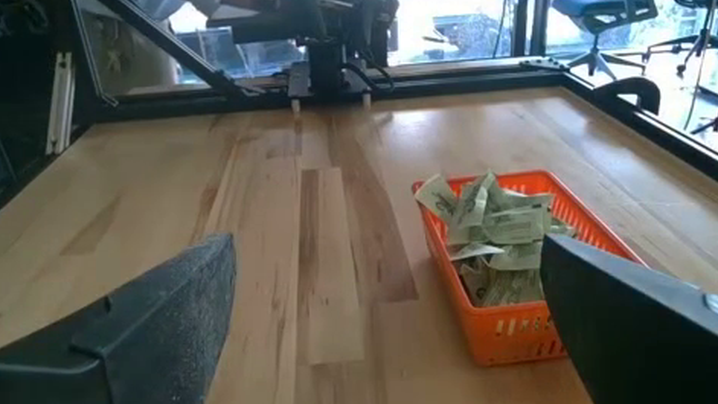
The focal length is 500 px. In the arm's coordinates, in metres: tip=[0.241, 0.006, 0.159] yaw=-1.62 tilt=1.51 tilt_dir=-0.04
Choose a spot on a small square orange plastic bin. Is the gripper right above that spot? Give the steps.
Small square orange plastic bin: at (511, 333)
Spot straight below the gripper: below the picture
Gap right in the picture ≈ 0.071 m
Gap up in the picture ≈ 0.124 m
Picture right, in the arm's axes = (cos(yaw), sin(yaw)) = (cos(-1.62), sin(-1.62)) = (-0.049, -0.999)
Picture up, in the arm's axes = (-sin(yaw), cos(yaw)) = (0.999, -0.049)
Move = gap right * picture right + gap up * picture up = 0.071 * (-0.049, -0.999) + 0.124 * (0.999, -0.049) = (0.120, -0.077) m
Goal = tip + move = (0.241, 0.006) + (0.120, -0.077) = (0.361, -0.071) m
Distance to move = sqrt(0.120^2 + (-0.077)^2) = 0.143 m
Lined up (within 0.02 m)? 0.143 >= 0.02, so no
